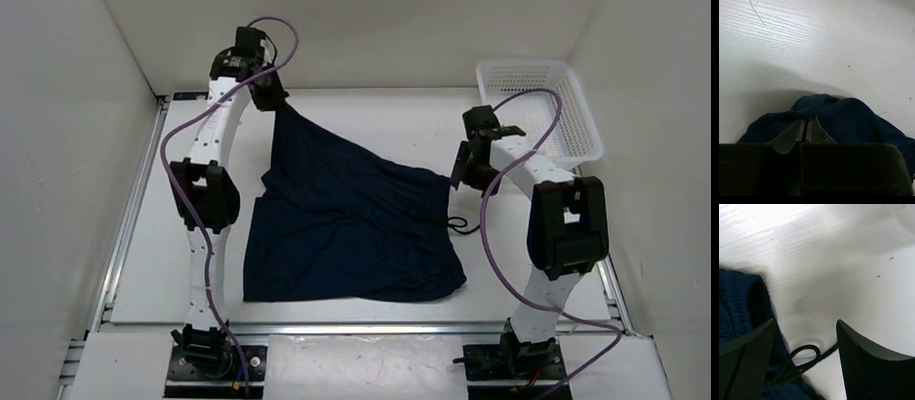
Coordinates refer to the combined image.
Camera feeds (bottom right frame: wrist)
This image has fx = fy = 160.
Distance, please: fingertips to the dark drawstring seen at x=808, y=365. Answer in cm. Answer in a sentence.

The fingertips are 10.4 centimetres from the dark drawstring seen at x=808, y=365.

